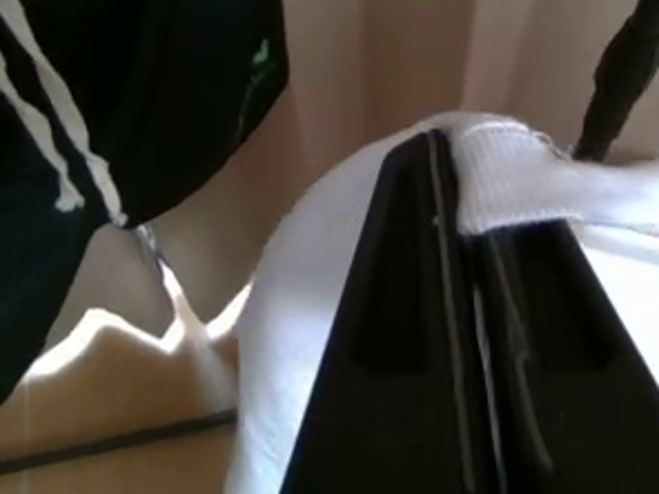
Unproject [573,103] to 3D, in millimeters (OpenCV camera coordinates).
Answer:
(312, -183, 879)

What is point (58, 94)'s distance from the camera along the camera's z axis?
34.0cm

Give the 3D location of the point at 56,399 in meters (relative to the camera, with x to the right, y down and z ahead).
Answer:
(-0.405, 0.226, 1.141)

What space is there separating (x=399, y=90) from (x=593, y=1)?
0.763 feet

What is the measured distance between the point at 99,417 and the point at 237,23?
78.0 cm

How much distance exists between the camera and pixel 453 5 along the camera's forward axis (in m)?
0.695

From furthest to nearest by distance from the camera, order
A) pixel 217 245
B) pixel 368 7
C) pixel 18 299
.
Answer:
pixel 217 245 → pixel 368 7 → pixel 18 299

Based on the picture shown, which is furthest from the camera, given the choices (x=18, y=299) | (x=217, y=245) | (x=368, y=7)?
(x=217, y=245)

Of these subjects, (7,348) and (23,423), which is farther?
(23,423)

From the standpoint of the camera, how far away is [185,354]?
1.178 metres

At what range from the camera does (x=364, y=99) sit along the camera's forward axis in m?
0.812

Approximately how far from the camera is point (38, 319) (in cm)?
46.2

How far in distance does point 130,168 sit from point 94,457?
0.715 metres

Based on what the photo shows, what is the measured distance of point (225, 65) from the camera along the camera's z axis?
541 mm

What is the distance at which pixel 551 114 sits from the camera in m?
0.893

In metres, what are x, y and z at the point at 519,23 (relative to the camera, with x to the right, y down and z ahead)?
(0.204, -0.240, 0.735)

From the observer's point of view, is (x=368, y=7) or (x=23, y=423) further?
(x=23, y=423)

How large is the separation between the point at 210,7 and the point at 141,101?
8.0 cm

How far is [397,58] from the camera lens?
758mm

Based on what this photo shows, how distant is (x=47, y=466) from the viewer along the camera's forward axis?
3.569 ft

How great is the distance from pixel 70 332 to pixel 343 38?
72.8 cm

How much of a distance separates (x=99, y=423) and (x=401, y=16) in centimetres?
76.2
